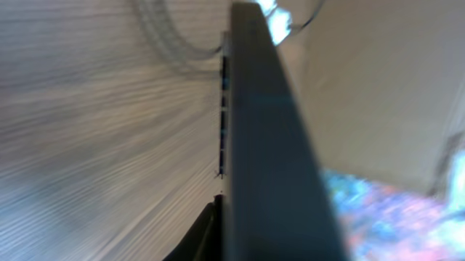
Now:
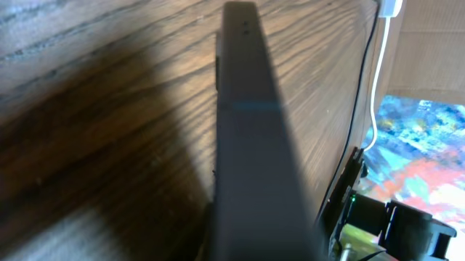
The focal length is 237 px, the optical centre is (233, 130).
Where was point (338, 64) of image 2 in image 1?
[182, 134]
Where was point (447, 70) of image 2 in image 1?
[334, 145]
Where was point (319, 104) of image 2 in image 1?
[150, 168]
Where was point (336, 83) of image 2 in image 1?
[182, 150]
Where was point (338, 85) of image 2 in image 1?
[188, 152]
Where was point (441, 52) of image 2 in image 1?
[328, 130]
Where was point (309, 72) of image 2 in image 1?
[122, 140]
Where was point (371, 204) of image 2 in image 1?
out of view
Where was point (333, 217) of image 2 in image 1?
out of view
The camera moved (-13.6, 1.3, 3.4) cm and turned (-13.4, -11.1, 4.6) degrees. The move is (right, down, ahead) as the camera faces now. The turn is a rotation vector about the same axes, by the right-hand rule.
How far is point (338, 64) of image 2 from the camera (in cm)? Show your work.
Same point in image 1: (182, 134)
Lens distortion: small
Without the rotation = (182, 134) rotated by (13.4, 11.1, -4.6) degrees = (226, 80)
Disparity in x = 226 - 338 = -112 px
Pixels from centre = 226 - 233 = -7 px
Depth = (focal length * move right - pixels from centre * move ahead) / disparity = (237 * (-13.6) - (-7) * 3.4) / (-112) = (-3223.2 - (-23.8)) / (-112) = -3199.4 / (-112) = 28.6 cm
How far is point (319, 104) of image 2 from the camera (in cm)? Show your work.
Same point in image 1: (150, 168)
Lens distortion: small
Without the rotation = (150, 168) rotated by (13.4, 11.1, -4.6) degrees = (201, 116)
Disparity in x = 201 - 319 = -118 px
Pixels from centre = 201 - 233 = -32 px
Depth = (focal length * move right - pixels from centre * move ahead) / disparity = (237 * (-13.6) - (-32) * 3.4) / (-118) = (-3223.2 - (-108.8)) / (-118) = -3114.4 / (-118) = 26.4 cm
